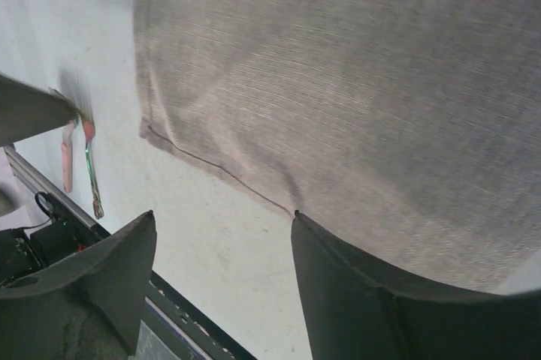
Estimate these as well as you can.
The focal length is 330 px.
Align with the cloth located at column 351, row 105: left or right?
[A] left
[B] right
[B] right
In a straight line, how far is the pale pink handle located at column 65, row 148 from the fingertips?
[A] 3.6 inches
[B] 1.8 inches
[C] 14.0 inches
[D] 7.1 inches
[C] 14.0 inches
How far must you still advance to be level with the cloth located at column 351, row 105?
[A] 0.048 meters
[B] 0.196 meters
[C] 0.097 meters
[A] 0.048 meters
